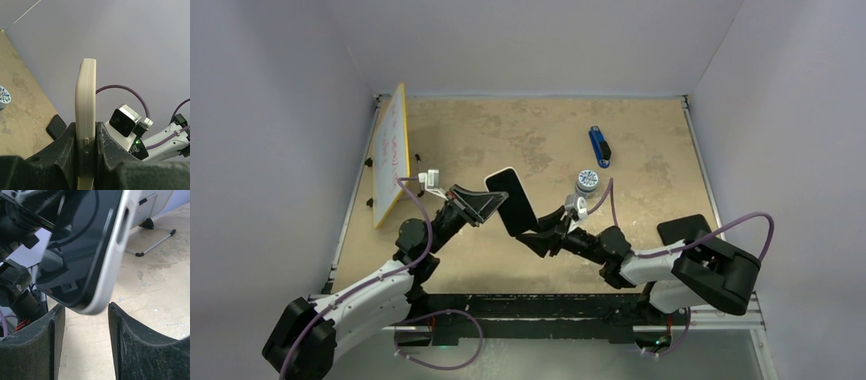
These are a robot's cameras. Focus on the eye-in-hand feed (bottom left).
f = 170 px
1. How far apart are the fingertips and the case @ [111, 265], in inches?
About 2.6in straight-line.
